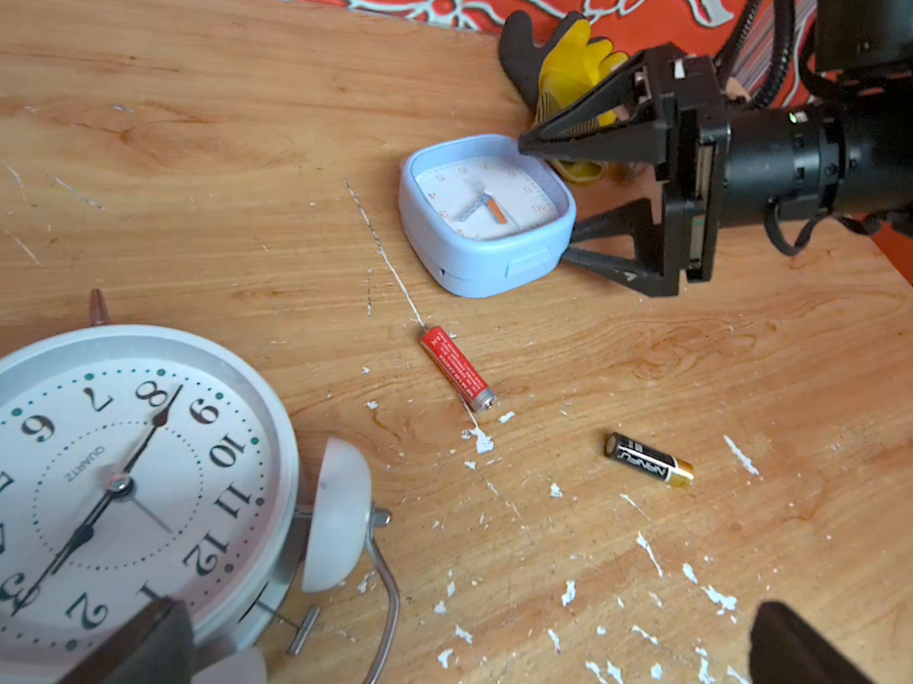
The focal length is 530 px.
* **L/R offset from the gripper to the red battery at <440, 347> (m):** left: 0.02
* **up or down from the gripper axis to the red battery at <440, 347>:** down
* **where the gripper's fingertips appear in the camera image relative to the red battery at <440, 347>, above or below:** below
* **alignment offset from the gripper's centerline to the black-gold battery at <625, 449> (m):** right: 0.08 / down: 0.09
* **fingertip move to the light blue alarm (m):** right: 0.00 / up: 0.01 / forward: 0.25
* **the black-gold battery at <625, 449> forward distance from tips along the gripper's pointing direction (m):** 0.17
